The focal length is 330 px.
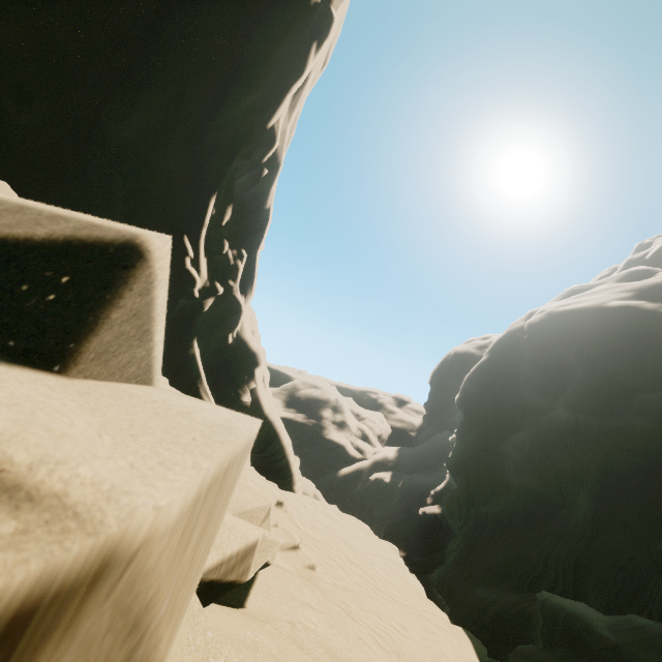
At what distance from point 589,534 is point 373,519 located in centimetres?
4458

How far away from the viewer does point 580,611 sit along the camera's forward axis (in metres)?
14.8

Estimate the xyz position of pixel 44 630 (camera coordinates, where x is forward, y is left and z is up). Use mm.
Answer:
(216, 187, -195)

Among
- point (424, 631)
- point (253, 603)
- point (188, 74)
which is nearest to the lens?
point (253, 603)

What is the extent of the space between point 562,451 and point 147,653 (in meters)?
32.3

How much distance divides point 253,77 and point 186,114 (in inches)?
102

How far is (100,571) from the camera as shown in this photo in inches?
9.4

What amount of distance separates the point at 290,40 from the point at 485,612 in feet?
106

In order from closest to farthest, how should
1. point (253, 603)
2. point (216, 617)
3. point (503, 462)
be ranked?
point (216, 617) → point (253, 603) → point (503, 462)

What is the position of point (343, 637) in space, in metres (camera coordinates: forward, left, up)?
(2.84, -0.11, -2.63)

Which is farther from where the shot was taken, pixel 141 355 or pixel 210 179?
pixel 210 179

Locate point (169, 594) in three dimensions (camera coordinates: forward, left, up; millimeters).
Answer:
(399, 195, -317)

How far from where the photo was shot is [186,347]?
16516mm

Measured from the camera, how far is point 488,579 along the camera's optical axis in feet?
83.7

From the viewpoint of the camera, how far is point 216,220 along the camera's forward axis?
1475cm

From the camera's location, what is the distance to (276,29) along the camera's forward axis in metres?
10.3

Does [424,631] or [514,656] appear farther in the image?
[514,656]

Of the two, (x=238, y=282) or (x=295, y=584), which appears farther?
(x=238, y=282)

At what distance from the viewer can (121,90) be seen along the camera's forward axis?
891 centimetres

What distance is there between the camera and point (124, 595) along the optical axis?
280 millimetres

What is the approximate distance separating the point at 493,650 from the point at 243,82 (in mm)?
31778

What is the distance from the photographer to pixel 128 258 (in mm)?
500

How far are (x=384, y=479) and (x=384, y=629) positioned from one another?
202ft
